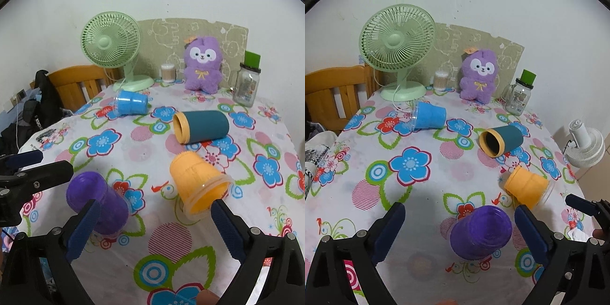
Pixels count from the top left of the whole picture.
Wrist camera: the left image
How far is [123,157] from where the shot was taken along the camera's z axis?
0.28m

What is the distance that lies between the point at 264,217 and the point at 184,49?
593 mm

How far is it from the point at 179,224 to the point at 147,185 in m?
0.08

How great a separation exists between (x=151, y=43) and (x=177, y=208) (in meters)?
0.61

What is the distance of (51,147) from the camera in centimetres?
33.7

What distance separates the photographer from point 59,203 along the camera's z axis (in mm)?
219

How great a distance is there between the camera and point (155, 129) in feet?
1.09

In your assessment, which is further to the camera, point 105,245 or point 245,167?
point 245,167

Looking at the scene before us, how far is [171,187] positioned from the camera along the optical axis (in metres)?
0.23

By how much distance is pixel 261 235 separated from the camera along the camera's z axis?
0.06 m

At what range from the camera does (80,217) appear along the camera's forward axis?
7.9cm

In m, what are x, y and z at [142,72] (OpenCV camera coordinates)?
(-0.046, -0.372, 0.598)

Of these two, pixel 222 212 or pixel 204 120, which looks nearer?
pixel 222 212

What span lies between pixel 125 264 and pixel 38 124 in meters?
0.98

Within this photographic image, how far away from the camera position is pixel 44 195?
232 mm

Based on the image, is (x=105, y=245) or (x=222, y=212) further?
(x=105, y=245)

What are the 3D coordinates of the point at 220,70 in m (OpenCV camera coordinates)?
(0.266, -0.326, 0.458)
